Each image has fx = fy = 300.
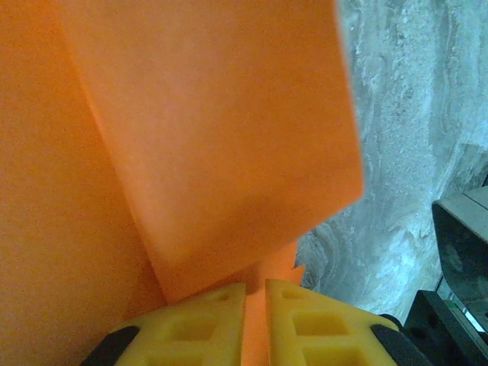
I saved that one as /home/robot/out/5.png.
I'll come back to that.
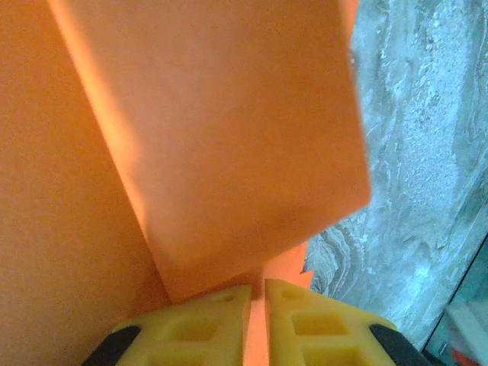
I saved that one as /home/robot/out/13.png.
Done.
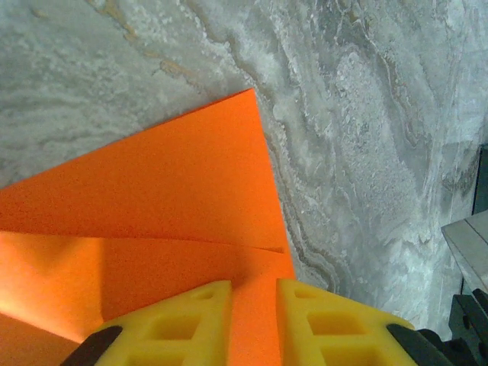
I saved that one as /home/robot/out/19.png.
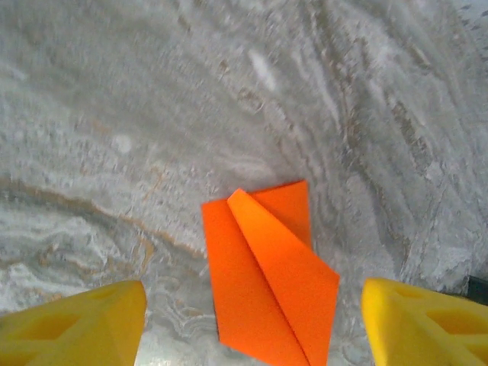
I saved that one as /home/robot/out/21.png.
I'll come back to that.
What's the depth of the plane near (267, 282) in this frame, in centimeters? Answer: 22.7
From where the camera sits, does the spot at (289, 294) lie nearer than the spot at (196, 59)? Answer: No.
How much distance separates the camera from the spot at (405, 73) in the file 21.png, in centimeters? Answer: 34.5
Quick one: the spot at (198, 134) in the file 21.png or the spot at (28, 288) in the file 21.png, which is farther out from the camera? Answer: spot at (198, 134) in the file 21.png
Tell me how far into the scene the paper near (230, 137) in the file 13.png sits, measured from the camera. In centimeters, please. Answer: 6.6
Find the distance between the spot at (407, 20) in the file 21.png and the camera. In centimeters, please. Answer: 34.2
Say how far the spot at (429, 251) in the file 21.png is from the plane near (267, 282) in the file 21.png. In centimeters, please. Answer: 30.3
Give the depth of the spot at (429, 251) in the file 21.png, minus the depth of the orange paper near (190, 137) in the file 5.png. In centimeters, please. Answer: 35.2
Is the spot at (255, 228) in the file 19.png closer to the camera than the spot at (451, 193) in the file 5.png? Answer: Yes.
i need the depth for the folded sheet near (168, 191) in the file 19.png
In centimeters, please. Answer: 7.6
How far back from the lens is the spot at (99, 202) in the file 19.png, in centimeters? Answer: 6.5
